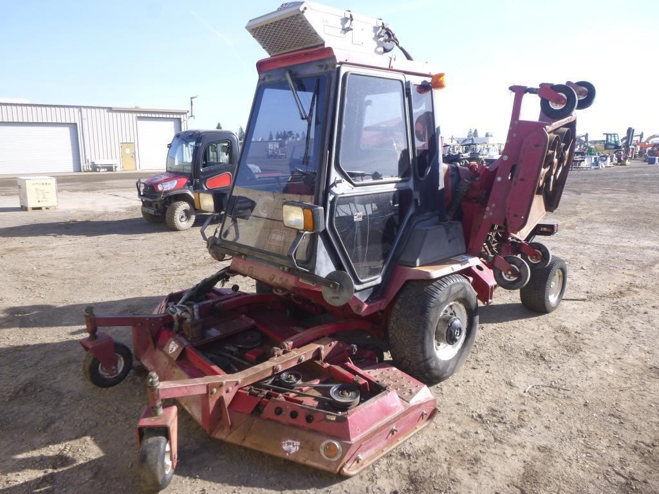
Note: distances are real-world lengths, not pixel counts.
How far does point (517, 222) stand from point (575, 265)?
12.7ft

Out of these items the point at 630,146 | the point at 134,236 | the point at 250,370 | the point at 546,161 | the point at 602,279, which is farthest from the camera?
the point at 630,146

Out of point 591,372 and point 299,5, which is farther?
point 591,372

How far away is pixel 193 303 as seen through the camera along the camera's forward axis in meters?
3.99

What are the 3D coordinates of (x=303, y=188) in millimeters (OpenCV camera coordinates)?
(-185, -414, 3400)

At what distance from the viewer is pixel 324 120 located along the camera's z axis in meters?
3.30

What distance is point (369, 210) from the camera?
3.55m

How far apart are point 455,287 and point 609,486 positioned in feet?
5.23

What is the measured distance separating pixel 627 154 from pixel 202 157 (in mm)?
40786

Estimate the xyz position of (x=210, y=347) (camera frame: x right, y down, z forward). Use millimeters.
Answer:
(-932, 786, 3738)

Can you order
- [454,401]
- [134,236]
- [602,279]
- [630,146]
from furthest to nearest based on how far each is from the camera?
[630,146]
[134,236]
[602,279]
[454,401]

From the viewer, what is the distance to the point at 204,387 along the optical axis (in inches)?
110

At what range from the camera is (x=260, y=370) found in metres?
3.01

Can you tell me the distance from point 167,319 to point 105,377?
2.07 ft

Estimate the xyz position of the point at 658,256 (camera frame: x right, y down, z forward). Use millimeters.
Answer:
(5454, 165, 7934)

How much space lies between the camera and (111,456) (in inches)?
118

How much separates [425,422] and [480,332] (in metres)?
1.95

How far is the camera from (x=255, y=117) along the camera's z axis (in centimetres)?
393

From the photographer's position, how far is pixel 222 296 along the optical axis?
4.41 metres

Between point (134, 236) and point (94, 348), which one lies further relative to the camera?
point (134, 236)

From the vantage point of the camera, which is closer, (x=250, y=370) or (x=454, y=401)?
(x=250, y=370)

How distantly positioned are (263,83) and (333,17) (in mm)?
814

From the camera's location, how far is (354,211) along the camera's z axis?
11.3 feet
